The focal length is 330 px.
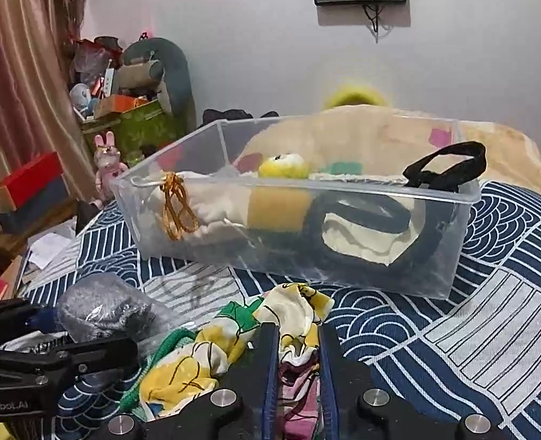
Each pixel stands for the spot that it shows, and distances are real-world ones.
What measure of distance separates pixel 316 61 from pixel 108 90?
1.108m

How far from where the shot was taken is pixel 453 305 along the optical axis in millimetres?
167

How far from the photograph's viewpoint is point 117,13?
160.3cm

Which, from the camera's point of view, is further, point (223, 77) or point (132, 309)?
point (223, 77)

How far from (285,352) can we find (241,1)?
5.575ft

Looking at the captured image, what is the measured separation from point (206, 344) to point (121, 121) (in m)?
1.578

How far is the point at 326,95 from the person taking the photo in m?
1.492

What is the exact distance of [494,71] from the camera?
1088 mm

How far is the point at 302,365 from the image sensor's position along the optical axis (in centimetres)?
10.4

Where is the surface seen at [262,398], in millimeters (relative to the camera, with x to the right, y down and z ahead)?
(-3, 46, 76)

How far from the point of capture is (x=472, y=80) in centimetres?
116.0

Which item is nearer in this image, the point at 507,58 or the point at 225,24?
the point at 507,58

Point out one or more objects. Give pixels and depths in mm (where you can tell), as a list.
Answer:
- clear plastic bin (175, 242)
- floral cloth (218, 355): 126 mm

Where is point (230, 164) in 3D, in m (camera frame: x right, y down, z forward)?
(-0.046, -0.065, 0.380)

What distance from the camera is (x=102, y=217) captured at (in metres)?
0.391

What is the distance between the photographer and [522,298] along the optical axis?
5.70 inches

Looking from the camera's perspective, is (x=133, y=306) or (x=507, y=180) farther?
(x=507, y=180)

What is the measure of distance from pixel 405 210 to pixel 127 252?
252 millimetres
